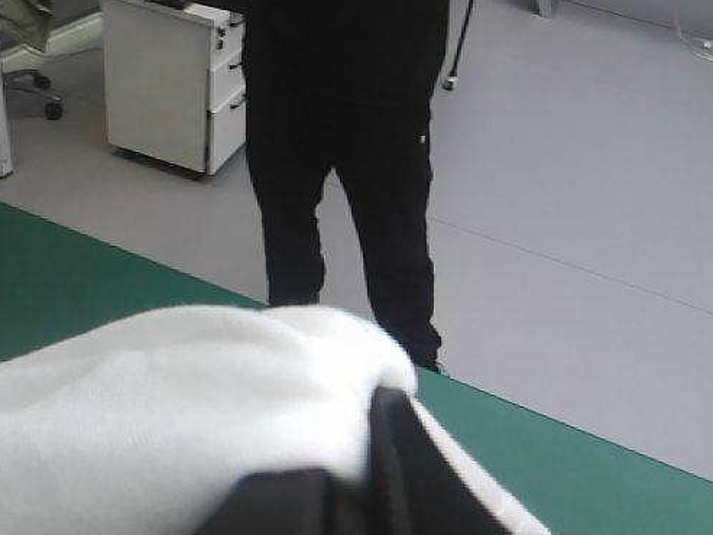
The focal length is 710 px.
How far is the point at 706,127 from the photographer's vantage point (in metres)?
3.566

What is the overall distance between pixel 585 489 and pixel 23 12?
234.8 centimetres

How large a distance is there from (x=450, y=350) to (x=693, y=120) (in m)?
2.394

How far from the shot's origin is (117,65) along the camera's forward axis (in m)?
2.299

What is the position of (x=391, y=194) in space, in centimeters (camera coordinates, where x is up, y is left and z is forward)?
(13.8, -6.5, 134.3)

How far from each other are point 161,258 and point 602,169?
74.10 inches

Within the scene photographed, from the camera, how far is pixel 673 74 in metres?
4.140

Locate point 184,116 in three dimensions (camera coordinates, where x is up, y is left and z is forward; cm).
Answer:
(49.7, 56.5, 232.8)

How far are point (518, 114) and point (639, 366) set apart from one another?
1.614 meters

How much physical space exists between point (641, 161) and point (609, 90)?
777 millimetres

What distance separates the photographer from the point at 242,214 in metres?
2.343

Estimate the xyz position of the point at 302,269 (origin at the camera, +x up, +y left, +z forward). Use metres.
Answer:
(-0.005, 0.118, 1.571)

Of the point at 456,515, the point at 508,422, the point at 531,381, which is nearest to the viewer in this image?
the point at 456,515

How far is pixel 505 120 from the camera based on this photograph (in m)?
3.245

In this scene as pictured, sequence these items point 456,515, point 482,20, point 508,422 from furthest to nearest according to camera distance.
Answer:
point 482,20 > point 508,422 > point 456,515

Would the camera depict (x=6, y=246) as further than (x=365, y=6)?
No

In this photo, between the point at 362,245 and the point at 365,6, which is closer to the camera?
the point at 365,6

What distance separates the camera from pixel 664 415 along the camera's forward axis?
191.2cm

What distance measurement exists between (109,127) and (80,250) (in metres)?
1.670

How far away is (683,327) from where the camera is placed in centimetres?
223.1

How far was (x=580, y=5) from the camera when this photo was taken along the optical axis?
16.173 feet

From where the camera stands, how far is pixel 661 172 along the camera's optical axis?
307.9cm

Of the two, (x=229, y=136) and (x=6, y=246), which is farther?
(x=229, y=136)
